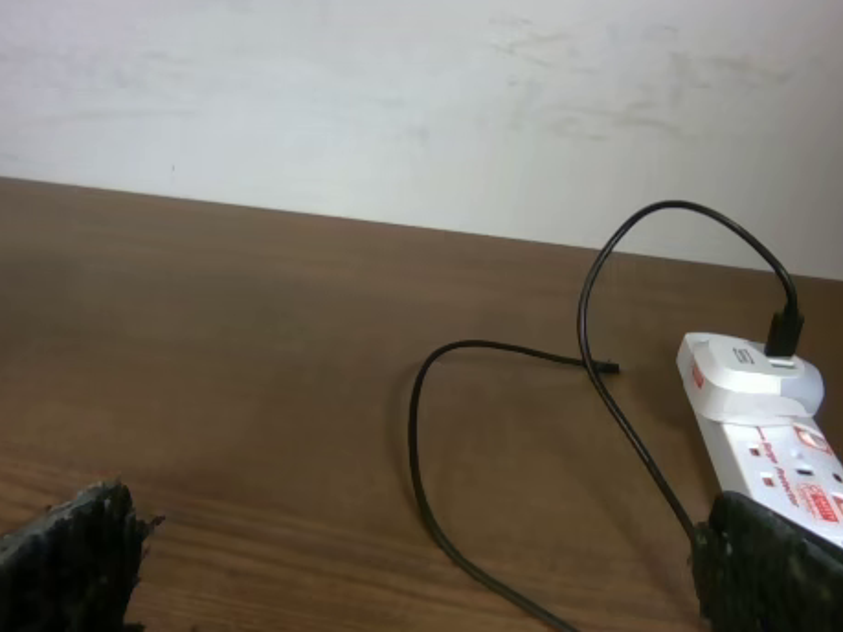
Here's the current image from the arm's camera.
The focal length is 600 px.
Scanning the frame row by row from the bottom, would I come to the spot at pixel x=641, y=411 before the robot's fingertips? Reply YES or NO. NO.
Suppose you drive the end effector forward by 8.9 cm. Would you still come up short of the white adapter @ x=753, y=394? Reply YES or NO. YES
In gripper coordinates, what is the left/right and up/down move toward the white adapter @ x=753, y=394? The gripper should go 18.6 cm right and 11.8 cm down.
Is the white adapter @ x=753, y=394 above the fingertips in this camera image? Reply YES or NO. YES.
